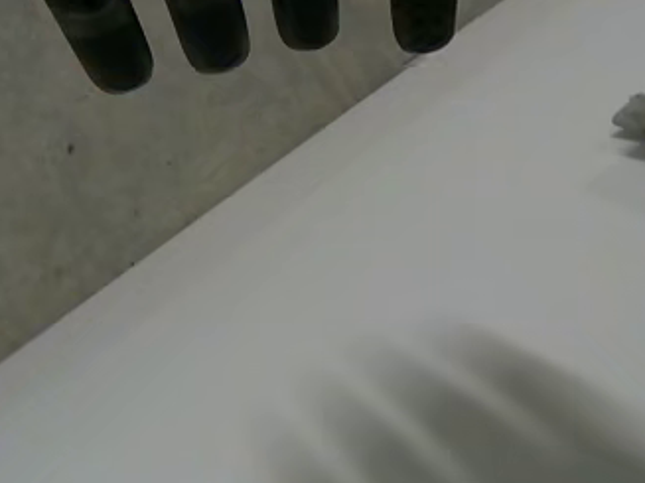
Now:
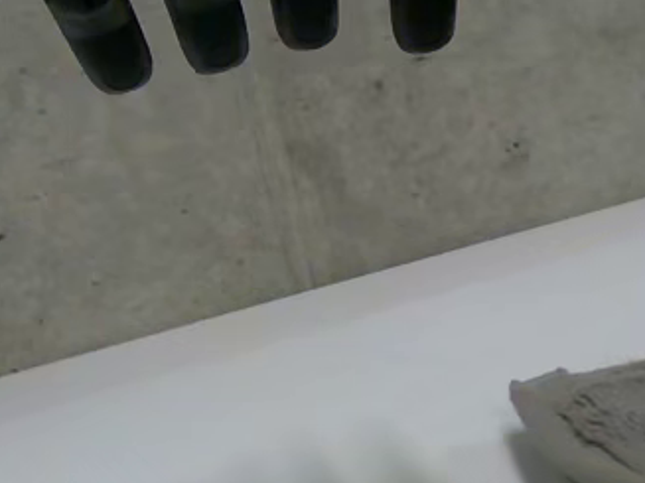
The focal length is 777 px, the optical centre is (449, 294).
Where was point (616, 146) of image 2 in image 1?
out of view
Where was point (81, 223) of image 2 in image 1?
[135, 111]
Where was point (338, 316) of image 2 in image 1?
[406, 113]
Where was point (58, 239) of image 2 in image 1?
[121, 133]
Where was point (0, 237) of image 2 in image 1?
[71, 148]
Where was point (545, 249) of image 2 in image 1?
out of view
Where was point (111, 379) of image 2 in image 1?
[239, 232]
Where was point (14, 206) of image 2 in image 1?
[71, 114]
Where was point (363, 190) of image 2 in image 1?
out of view
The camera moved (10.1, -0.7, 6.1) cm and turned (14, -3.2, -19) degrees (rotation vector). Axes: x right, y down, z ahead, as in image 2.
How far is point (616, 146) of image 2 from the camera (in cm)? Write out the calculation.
Match in image 1: out of view, so can't triangulate
Depth ≈ 73.6 cm
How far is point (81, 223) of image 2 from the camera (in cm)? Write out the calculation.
Match in image 1: (135, 111)
Lens distortion: small
Corrected for the turn = (135, 111) rotated by (-14, 3.2, 19) degrees = (237, 223)
Disparity in x = 237 - 81 = 156 px
Pixels from centre = 237 - 449 = -212 px
Depth = (focal length * move right - pixels from centre * move ahead) / disparity = (777 * 10.1 - (-212) * 6.1) / 156 = (7847.7 - (-1293.2)) / 156 = 9140.9 / 156 = 58.6 cm
